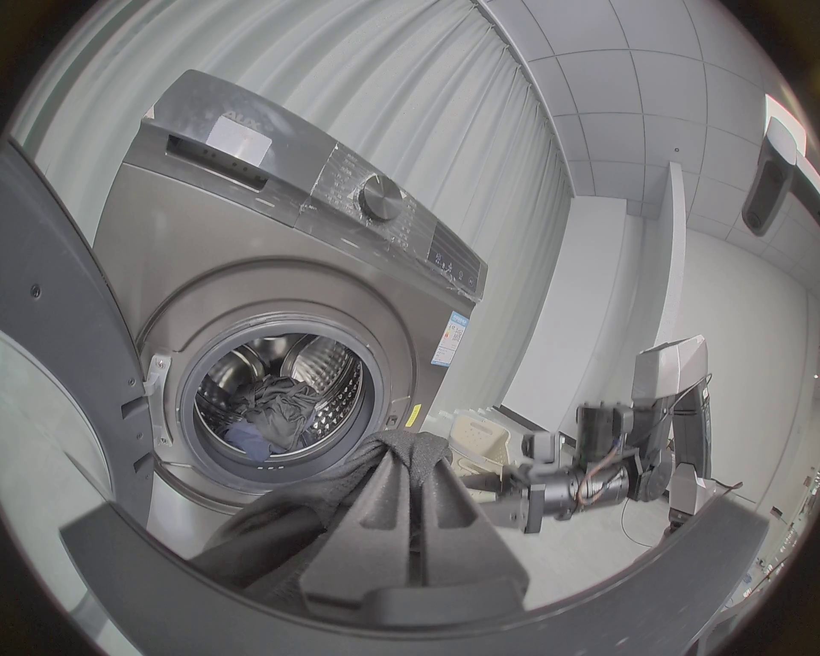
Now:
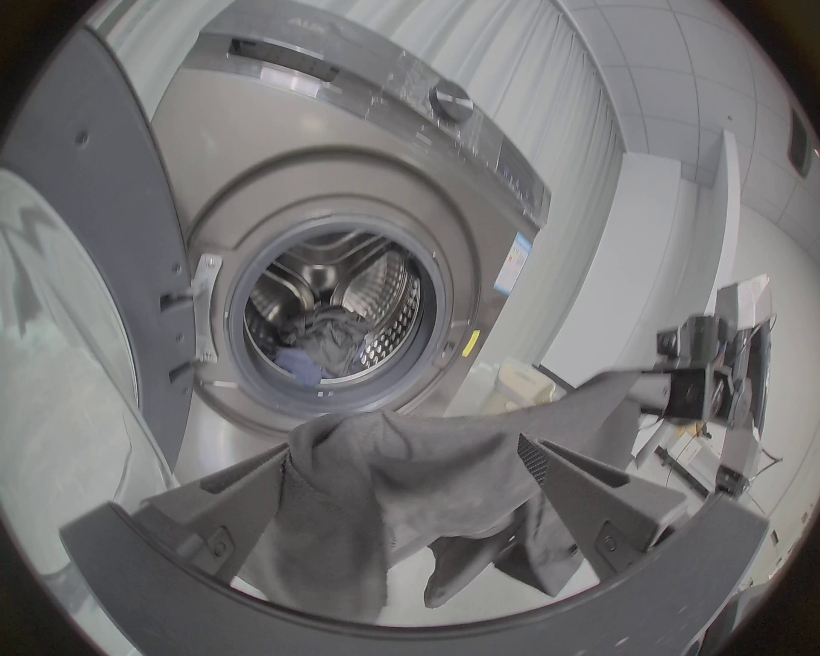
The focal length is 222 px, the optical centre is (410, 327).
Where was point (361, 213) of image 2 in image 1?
[297, 316]
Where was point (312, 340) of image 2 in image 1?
[262, 414]
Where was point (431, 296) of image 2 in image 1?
[369, 379]
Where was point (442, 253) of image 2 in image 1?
[377, 341]
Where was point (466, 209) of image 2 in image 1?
[398, 301]
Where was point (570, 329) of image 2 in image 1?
[526, 370]
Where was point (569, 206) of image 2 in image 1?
[517, 258]
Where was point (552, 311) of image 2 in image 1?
[507, 356]
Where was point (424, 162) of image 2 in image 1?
[355, 264]
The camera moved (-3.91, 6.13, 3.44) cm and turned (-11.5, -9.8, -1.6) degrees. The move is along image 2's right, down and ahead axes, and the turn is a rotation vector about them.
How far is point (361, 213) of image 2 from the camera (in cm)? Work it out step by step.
Match in image 1: (297, 316)
Lens distortion: too large to triangulate
Estimated depth: about 23.7 cm
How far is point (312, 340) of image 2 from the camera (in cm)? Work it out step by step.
Match in image 1: (262, 414)
Lens distortion: too large to triangulate
Estimated depth: about 43.2 cm
